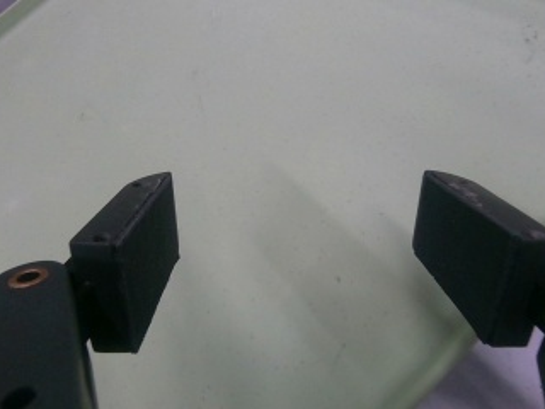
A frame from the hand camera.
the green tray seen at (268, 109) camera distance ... 16.5 centimetres
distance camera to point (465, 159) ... 12.5 centimetres
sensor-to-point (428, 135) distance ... 13.4 centimetres
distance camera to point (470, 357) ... 9.9 centimetres
